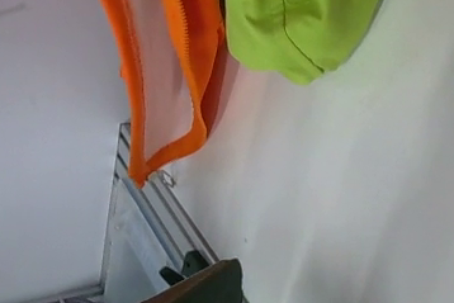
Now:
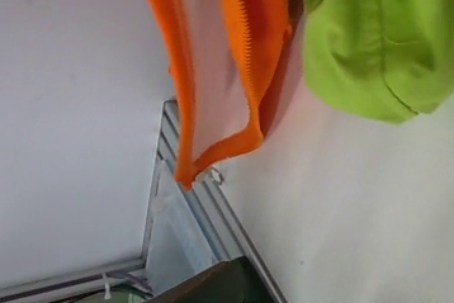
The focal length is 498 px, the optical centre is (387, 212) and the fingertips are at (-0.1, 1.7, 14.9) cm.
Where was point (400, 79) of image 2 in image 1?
[298, 31]
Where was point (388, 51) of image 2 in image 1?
[288, 11]
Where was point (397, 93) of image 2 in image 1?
[298, 44]
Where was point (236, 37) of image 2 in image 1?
[176, 28]
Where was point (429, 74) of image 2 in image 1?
[317, 22]
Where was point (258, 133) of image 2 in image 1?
[202, 130]
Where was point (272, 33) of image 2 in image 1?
[207, 29]
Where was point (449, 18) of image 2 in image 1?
out of view
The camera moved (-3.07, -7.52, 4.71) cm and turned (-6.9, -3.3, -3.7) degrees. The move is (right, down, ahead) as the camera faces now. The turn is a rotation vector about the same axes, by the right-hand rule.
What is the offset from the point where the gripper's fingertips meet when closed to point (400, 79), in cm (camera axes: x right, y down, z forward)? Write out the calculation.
Match in image 1: (298, 31)
Lens distortion: small
With the camera's turn undone = (298, 31) rotated by (6.9, 3.3, 3.7) degrees = (338, -43)
Disparity in y = -43 − 79 = -122 px
Pixels from centre = -43 − 212 = -255 px
Depth = (focal length × move down − pixels from centre × move ahead) ÷ disparity = (498 × (-7.52) − (-255) × 4.71) ÷ (-122) = (-3744.96 − (-1201.05)) ÷ (-122) = -2543.91 ÷ (-122) = 20.9 cm
Right of the camera = (x − centre x) × depth ÷ focal length = (400 − 387) × 20.9 ÷ 498 = 0.5 cm
Down from the camera = (y − centre y) × depth ÷ focal length = (79 − 212) × 20.9 ÷ 498 = -5.6 cm
From the fingertips = (right, down, depth) − fingertips = (0.5, -5.6, 20.9) − (-0.1, 1.7, 14.9) = (0.6, -7.3, 6.0) cm
If I closed now, would that point be between the fingertips? no
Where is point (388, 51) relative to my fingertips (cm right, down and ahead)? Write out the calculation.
Match in image 1: (288, 11)
Lens distortion: small
With the camera's turn undone = (288, 11) rotated by (6.9, 3.3, 3.7) degrees = (328, -66)
Disparity in y = -66 − 51 = -117 px
Pixels from centre = -66 − 212 = -278 px
Depth = (focal length × move down − pixels from centre × move ahead) ÷ disparity = (498 × (-7.52) − (-278) × 4.71) ÷ (-117) = (-3744.96 − (-1309.38)) ÷ (-117) = -2435.58 ÷ (-117) = 20.8 cm
Right of the camera = (x − centre x) × depth ÷ focal length = (388 − 387) × 20.8 ÷ 498 = 0.0 cm
Down from the camera = (y − centre y) × depth ÷ focal length = (51 − 212) × 20.8 ÷ 498 = -6.7 cm
From the fingertips = (right, down, depth) − fingertips = (0.0, -6.7, 20.8) − (-0.1, 1.7, 14.9) = (0.1, -8.4, 5.9) cm
If I closed now, would that point be between the fingertips? no
